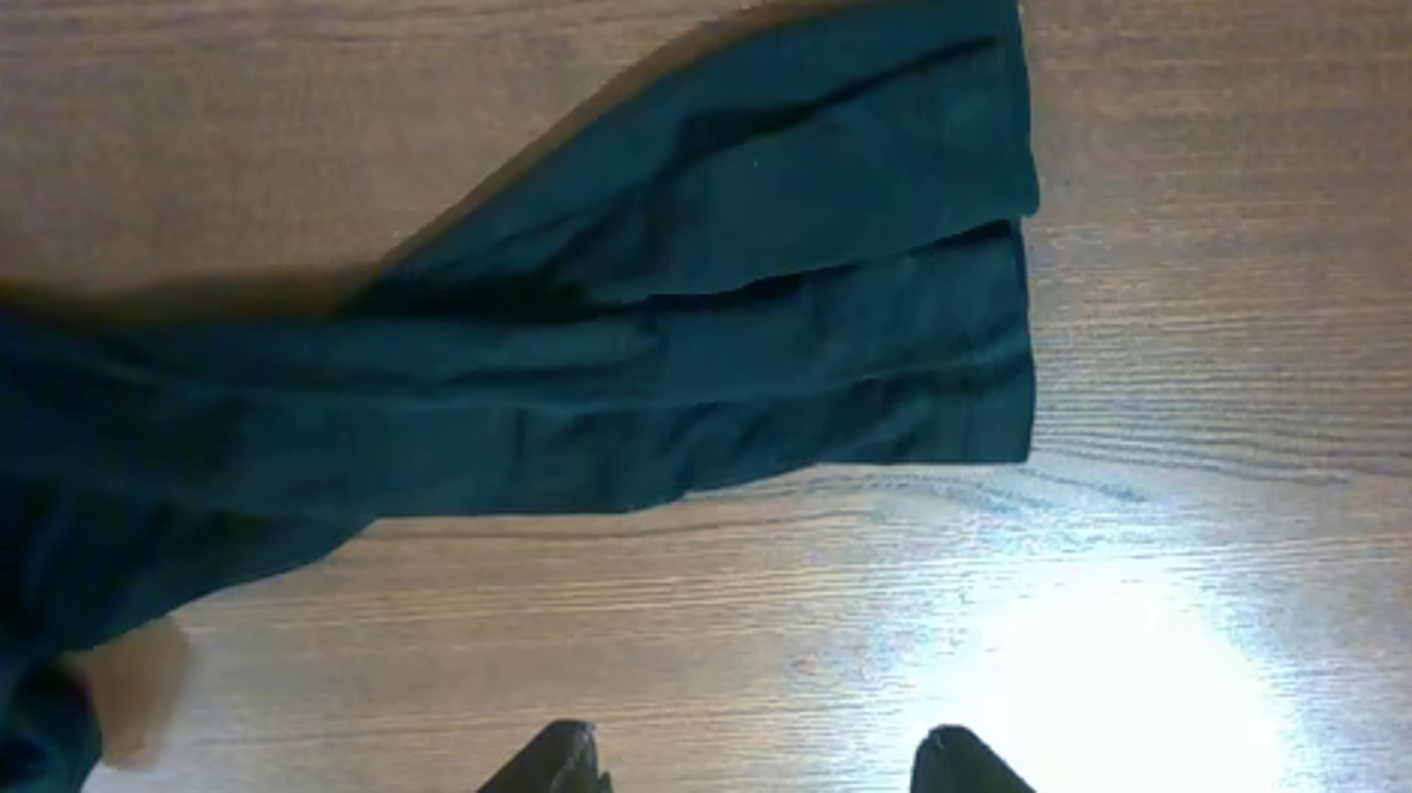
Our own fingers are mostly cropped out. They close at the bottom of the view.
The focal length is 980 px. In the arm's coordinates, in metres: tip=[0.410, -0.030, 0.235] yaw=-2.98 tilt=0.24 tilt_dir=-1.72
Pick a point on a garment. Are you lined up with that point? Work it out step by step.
Garment: at (716, 313)
Spot straight below the gripper: (710, 383)
Offset right in the picture ≈ 0.003 m
Offset up in the picture ≈ 0.023 m
Picture right, in the arm's axes = (cos(yaw), sin(yaw)) = (cos(-2.98), sin(-2.98)) = (-0.987, -0.161)
Picture up, in the arm's axes = (-sin(yaw), cos(yaw)) = (0.161, -0.987)
Move = offset right × picture right + offset up × picture up = 0.003 × (-0.987, -0.161) + 0.023 × (0.161, -0.987) = (0.001, -0.023) m
Goal = tip + move = (0.410, -0.030) + (0.001, -0.023) = (0.411, -0.053) m
Distance to move = √(0.001² + (-0.023)²) = 0.023 m
Lined up (within 0.02 m)? 0.023 ≥ 0.02, so no
